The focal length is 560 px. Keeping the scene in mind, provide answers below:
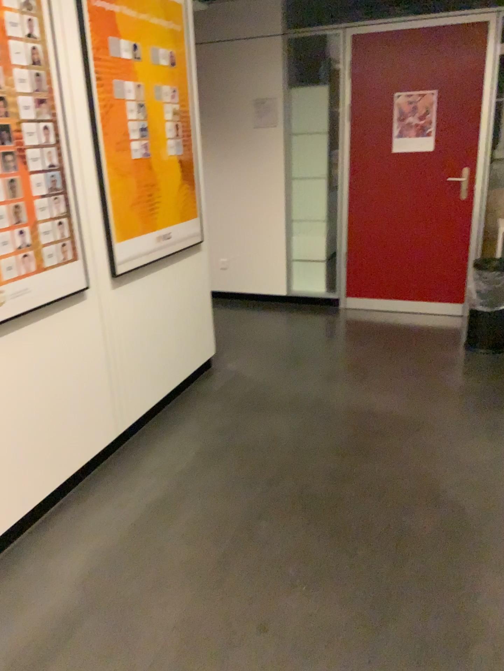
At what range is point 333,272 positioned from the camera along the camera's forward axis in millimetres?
4832

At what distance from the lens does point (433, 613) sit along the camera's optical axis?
5.73 ft

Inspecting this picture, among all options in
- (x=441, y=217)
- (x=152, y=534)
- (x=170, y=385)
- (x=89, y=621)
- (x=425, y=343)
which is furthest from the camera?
(x=441, y=217)

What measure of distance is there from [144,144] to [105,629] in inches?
80.8

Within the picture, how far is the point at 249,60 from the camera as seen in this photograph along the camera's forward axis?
4.48m

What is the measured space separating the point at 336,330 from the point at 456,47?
85.5 inches

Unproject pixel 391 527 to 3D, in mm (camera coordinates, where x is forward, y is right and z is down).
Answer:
(2137, 534, 757)

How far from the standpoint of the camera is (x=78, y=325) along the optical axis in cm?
238

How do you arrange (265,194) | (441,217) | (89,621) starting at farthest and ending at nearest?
1. (265,194)
2. (441,217)
3. (89,621)

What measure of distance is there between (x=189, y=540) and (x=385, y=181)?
327 centimetres

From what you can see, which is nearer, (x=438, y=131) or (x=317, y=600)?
(x=317, y=600)

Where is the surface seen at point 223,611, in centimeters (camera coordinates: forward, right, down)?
(179, -9, 90)

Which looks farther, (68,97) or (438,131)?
(438,131)

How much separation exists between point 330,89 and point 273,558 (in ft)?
11.9

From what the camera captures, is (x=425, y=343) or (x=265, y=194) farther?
(x=265, y=194)

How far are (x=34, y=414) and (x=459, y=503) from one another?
1.72 m

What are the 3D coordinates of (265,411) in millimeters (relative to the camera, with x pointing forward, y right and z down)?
(3088, 78, 459)

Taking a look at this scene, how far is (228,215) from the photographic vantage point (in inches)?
195

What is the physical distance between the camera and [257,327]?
441 cm

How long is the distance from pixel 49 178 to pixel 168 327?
1201 millimetres

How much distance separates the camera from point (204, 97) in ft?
15.5

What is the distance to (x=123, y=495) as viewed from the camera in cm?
238

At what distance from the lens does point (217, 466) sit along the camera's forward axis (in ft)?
8.47
